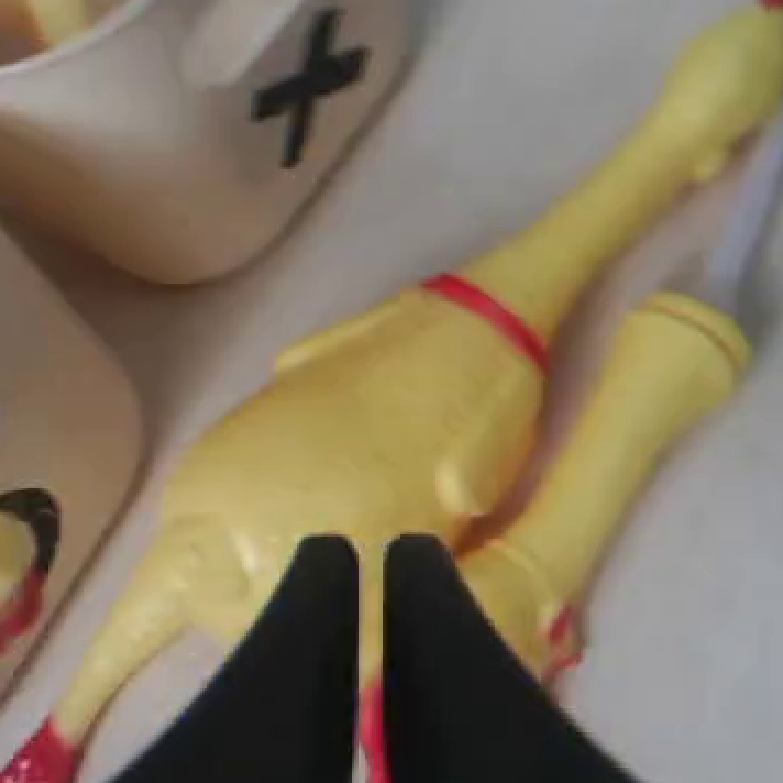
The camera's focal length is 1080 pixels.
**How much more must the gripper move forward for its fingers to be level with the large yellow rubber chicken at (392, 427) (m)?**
0.161

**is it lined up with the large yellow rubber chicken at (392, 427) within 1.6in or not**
nope

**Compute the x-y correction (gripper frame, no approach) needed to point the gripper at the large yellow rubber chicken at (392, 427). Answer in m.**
right 0.007, then down 0.056

